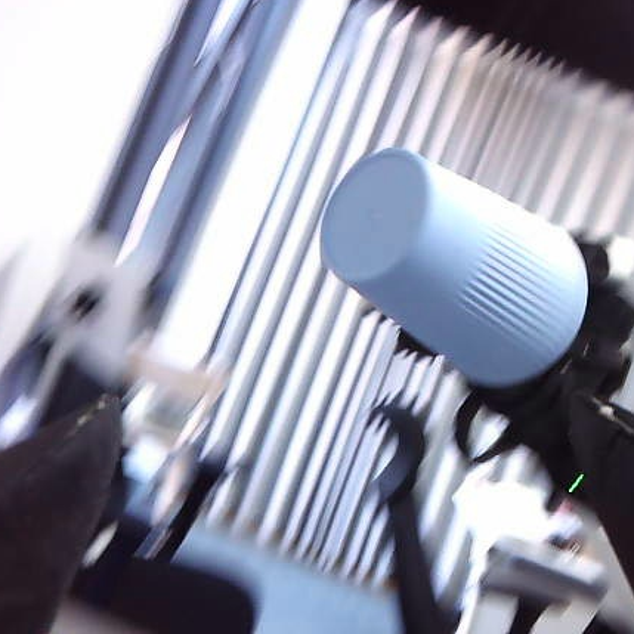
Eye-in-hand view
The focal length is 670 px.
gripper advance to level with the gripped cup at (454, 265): 27.8 centimetres
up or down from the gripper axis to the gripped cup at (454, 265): down
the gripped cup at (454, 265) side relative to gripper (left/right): right
